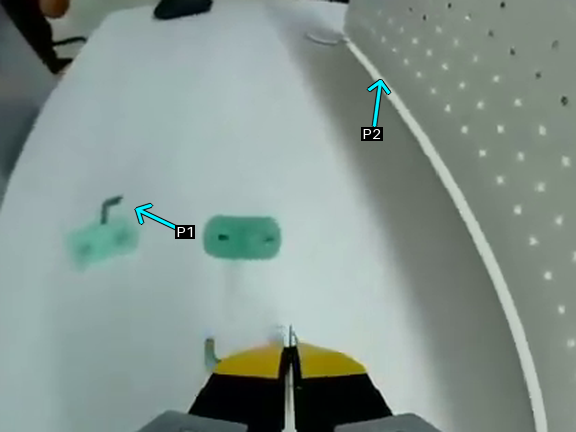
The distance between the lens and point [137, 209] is 17.5 centimeters.
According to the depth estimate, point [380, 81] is 29.4 centimeters from the camera.
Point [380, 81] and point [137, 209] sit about 28.0 centimeters from each other.
